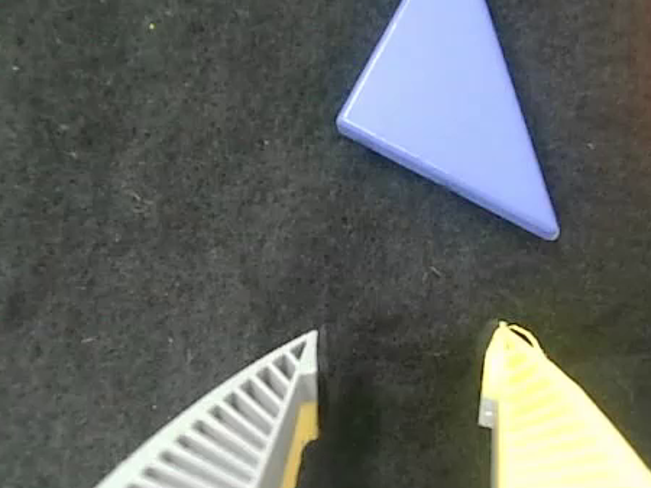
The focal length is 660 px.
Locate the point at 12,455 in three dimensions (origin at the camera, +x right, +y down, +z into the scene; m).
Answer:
(-0.063, 0.043, 0.137)

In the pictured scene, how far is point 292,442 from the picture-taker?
0.107 meters

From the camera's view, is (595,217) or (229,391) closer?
(229,391)

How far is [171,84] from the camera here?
0.139m

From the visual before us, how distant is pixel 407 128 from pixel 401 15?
0.072ft

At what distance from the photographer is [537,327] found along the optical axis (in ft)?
0.421

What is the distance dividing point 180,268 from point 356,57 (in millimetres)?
56

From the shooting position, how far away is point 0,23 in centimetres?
14.3

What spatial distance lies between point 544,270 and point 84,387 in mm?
96

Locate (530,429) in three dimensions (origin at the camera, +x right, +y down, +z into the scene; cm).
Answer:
(3.1, 2.8, 9.9)

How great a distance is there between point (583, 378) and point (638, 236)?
0.030 meters

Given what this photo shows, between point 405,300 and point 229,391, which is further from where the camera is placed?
point 405,300

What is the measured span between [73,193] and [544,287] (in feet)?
0.321

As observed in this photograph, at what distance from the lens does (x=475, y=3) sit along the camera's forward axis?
125mm

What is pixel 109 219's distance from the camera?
0.138 m

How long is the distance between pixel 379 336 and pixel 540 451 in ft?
0.144

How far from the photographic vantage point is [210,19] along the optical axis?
139 mm

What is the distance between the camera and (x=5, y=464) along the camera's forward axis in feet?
0.449

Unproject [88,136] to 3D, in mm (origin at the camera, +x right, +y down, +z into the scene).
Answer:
(-49, -22, 140)

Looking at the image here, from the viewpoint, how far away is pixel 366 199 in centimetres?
13.3
